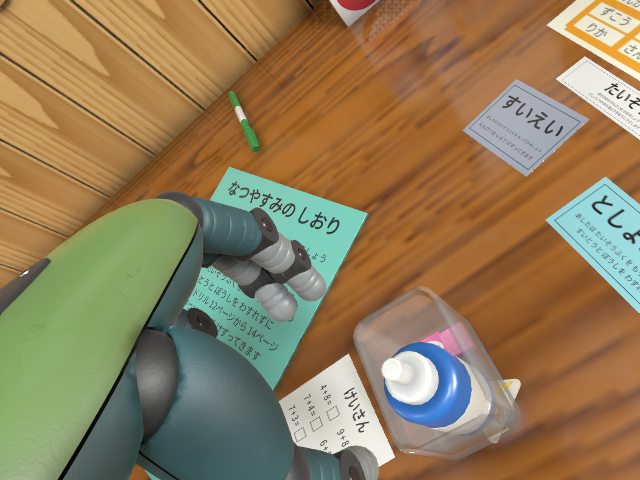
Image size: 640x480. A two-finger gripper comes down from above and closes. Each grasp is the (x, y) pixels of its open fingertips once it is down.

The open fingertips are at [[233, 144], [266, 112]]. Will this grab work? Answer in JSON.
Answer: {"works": true}

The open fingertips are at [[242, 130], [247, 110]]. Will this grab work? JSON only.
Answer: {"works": false, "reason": "slips"}

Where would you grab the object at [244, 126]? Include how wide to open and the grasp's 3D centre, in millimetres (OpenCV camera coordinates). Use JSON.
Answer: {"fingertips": [[236, 128], [253, 112]], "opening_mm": 30, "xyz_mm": [-94, -149, 594]}

